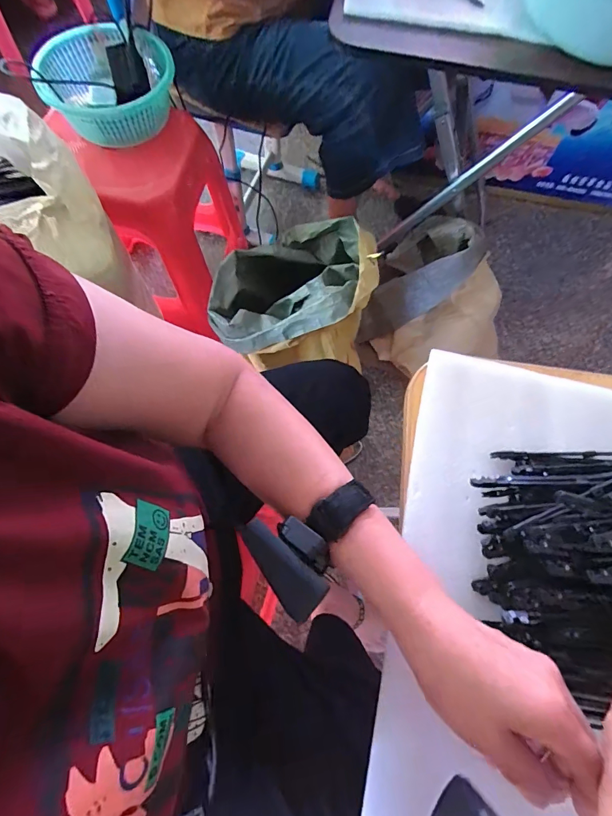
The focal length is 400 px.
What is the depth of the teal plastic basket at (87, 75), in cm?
74.2
